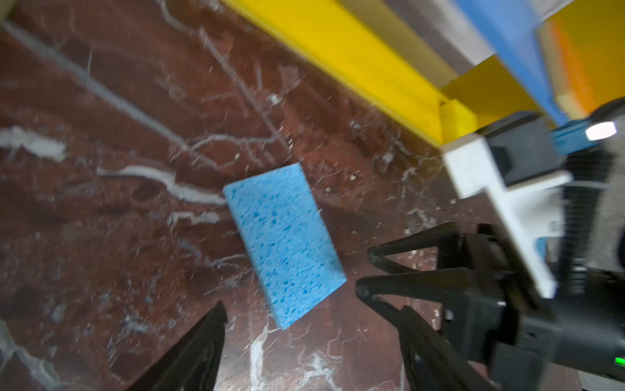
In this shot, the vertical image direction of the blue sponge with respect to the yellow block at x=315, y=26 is down.
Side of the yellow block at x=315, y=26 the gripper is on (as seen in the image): left
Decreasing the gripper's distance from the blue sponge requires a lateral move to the left.
